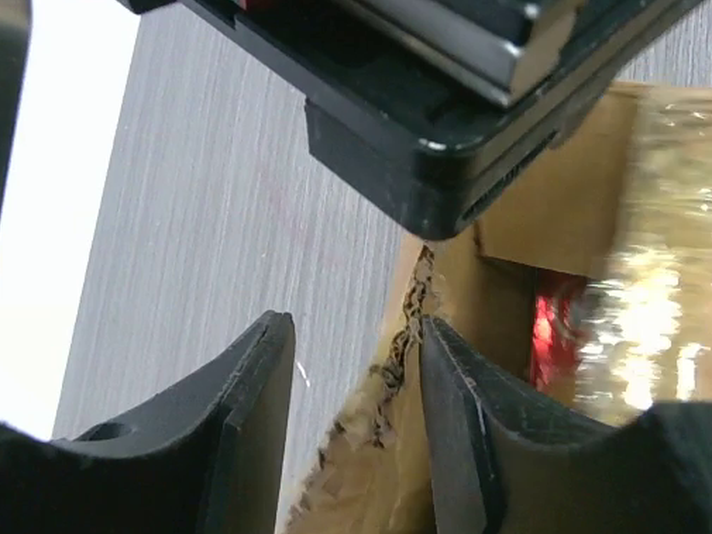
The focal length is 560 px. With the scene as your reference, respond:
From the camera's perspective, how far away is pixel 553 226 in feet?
0.592

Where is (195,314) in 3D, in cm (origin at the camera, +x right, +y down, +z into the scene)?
(-14.4, 4.3, 50.0)

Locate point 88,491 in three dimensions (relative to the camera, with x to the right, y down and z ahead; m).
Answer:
(-0.021, 0.017, 0.043)

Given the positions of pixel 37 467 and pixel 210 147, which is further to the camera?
pixel 210 147

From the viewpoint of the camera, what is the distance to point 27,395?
614mm

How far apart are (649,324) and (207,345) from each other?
39.6cm

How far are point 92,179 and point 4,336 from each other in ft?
0.629

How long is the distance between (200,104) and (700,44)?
0.426 m

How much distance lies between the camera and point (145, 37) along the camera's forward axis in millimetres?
621

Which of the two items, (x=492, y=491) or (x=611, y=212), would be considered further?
(x=611, y=212)

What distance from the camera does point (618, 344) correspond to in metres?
0.158

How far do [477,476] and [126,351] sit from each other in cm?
52.9

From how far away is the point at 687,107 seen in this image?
0.159 meters

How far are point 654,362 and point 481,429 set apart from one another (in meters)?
0.099

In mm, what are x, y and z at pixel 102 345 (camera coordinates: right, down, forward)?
(-256, 79, 562)

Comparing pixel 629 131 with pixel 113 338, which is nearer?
pixel 629 131

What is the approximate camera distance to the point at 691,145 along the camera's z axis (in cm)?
15.7

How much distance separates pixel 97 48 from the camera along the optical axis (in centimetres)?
66.3

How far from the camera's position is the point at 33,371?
24.30 inches

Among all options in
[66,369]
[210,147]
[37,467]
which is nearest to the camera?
[37,467]

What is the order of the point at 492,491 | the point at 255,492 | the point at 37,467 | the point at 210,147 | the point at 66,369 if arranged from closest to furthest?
the point at 37,467
the point at 492,491
the point at 255,492
the point at 210,147
the point at 66,369

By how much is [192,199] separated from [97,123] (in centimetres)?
20.7

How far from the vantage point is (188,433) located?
0.072 m
